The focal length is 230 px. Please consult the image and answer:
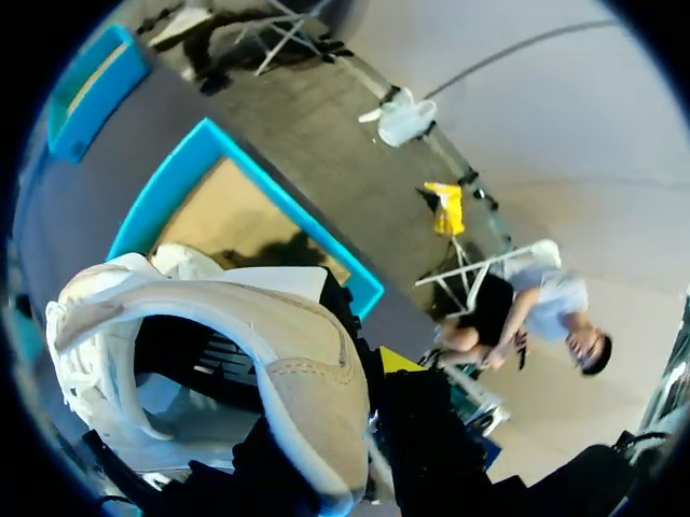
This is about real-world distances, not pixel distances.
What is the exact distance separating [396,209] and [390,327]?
953mm

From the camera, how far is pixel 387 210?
1.320m

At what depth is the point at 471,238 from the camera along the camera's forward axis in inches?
64.62

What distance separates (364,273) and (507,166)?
1.411 m

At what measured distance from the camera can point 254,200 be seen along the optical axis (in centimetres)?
37.5

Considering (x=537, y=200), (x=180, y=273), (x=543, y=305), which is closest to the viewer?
(x=180, y=273)

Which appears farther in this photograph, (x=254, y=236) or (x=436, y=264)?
(x=436, y=264)

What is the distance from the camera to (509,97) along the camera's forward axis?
70.3cm

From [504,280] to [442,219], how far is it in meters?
0.564

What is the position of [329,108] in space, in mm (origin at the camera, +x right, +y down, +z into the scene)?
(-185, -931, 1107)

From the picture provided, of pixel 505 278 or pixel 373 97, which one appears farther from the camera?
pixel 373 97

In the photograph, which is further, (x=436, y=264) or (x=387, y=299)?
(x=436, y=264)

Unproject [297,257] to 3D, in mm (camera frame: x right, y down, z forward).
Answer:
(-120, -13, 419)

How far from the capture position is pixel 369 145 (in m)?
1.229

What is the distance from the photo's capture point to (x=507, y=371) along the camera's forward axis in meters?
1.599

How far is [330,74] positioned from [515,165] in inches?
51.46

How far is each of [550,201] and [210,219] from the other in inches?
68.53

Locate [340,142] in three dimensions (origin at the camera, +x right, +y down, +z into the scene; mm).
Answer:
(-117, -701, 1165)

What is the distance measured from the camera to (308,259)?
1.402ft

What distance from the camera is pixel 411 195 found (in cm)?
136.8

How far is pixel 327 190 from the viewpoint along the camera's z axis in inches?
46.37

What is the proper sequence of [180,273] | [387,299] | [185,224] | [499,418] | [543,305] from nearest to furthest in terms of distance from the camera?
[180,273] → [185,224] → [387,299] → [543,305] → [499,418]

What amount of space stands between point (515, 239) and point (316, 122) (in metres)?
1.901
